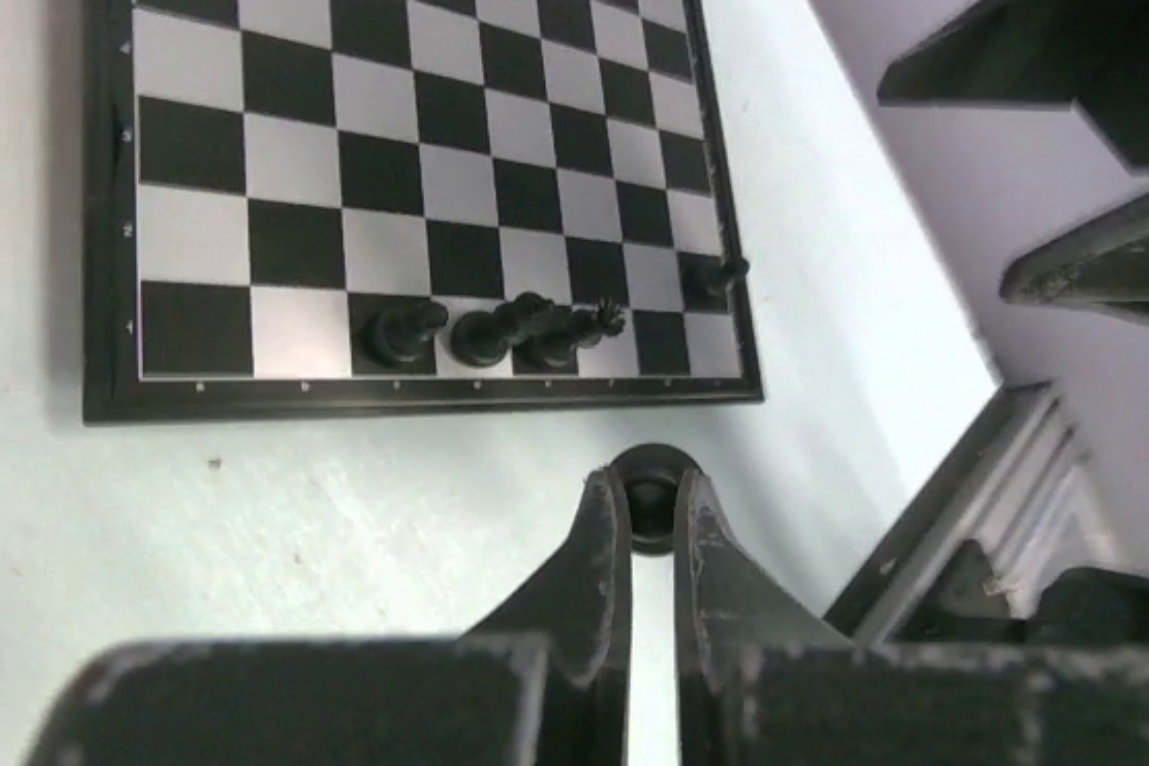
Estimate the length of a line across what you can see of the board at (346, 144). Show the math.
Actual size ≈ 31.5 cm
Edge pixels: (87, 144), (722, 144)
Apparent size = 722 − 87 = 635 px
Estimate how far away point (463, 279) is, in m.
0.357
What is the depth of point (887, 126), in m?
0.684
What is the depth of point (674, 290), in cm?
43.6
